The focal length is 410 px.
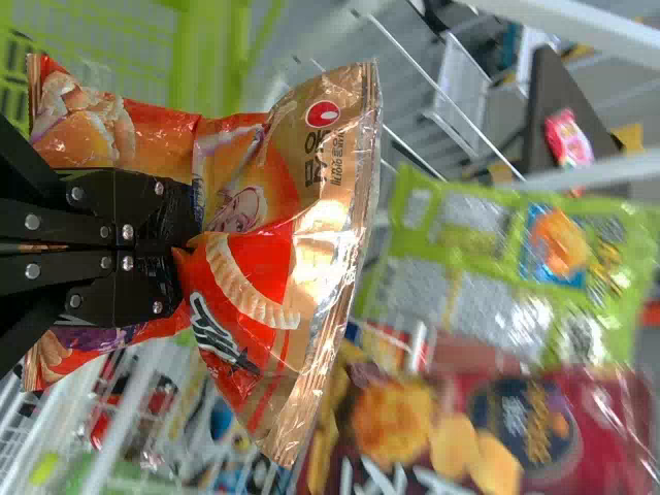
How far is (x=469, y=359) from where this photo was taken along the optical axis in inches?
12.68

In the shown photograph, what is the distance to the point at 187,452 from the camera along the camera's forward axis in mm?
452

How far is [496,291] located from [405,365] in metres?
0.095

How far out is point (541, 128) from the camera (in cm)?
188.7

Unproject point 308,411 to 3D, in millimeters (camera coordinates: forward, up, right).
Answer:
(144, -60, -9)

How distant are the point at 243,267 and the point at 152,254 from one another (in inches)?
1.51

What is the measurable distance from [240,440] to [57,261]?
383mm

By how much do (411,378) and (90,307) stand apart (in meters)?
0.246

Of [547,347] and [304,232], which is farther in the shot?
[547,347]

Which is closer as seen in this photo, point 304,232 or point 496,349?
point 304,232

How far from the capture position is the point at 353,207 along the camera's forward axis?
14.4 centimetres

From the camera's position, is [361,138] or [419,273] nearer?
[361,138]

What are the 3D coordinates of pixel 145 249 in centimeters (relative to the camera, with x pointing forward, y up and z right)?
(14.8, -0.1, -6.9)

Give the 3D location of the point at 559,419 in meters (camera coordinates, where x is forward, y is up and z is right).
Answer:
(0.269, -0.117, 0.150)

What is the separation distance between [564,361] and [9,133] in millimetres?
347

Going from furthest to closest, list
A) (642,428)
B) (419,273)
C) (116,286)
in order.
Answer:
(419,273) > (642,428) > (116,286)

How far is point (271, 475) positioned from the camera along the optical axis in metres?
0.400

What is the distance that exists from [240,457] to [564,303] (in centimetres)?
34.6

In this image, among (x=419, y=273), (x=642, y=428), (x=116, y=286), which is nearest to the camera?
(x=116, y=286)

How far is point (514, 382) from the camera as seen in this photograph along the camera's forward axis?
29.0 centimetres

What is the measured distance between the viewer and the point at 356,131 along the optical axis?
14.4 centimetres

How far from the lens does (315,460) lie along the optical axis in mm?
335

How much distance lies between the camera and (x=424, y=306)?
35.0 cm
